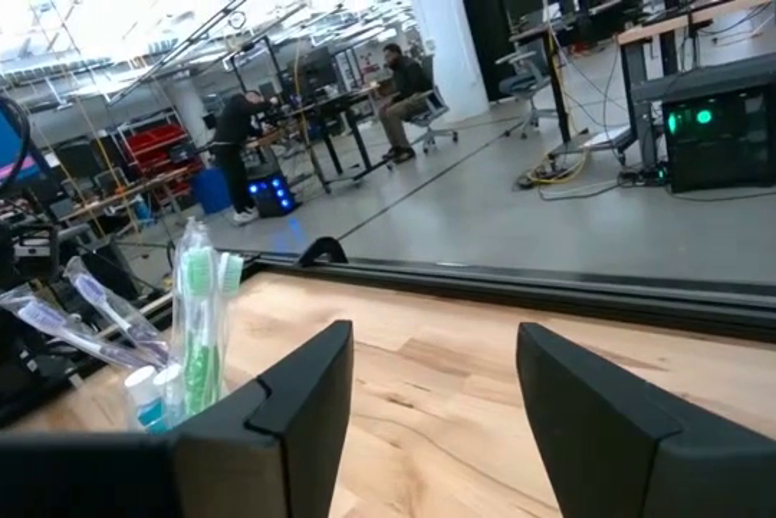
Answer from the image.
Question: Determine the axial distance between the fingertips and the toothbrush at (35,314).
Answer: 23 cm

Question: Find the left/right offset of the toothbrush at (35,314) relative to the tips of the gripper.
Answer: Left: 30 cm

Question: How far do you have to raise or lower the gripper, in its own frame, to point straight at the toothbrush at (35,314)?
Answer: Down: 11 cm

